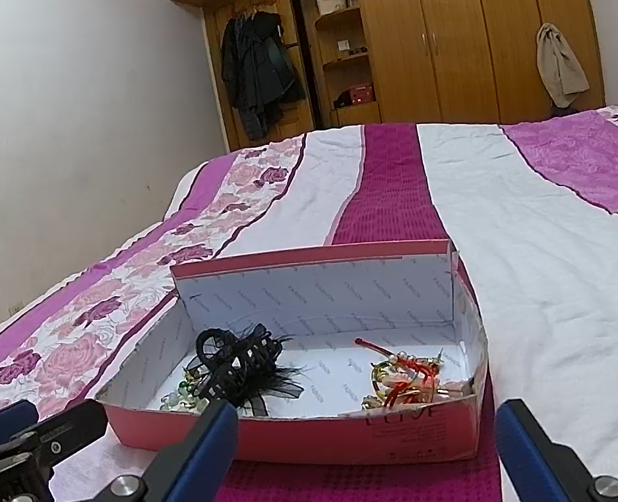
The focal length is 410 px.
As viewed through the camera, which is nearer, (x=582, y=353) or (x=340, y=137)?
(x=582, y=353)

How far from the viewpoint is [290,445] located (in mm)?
221

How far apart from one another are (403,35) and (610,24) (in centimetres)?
137.8

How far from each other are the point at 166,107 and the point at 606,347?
292.1 cm

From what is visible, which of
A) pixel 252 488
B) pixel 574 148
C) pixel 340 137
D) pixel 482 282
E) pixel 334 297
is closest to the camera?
pixel 252 488

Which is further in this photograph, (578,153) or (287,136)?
(287,136)

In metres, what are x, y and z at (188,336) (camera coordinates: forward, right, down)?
(0.406, -0.128, 0.086)

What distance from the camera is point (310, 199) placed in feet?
3.19

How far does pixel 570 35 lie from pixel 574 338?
9.099 feet

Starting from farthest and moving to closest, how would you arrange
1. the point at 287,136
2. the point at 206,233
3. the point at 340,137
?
the point at 287,136
the point at 340,137
the point at 206,233

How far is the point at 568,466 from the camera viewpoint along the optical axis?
0.218 feet

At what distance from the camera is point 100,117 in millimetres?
2038

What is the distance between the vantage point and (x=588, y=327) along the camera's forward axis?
0.27 meters

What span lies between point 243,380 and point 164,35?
3.08 metres

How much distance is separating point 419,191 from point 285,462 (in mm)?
741

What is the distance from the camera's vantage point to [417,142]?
47.66 inches

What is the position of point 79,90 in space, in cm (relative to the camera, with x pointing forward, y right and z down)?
(187.2, -129.7, -91.6)

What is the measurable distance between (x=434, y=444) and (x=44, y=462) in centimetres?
19.8

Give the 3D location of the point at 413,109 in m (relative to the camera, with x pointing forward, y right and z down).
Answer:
(2.501, 0.658, -0.951)

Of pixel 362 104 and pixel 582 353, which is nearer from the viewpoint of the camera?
pixel 582 353

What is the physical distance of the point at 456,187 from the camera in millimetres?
838

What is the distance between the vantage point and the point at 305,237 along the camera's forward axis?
2.235 feet

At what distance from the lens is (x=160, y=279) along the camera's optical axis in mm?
615
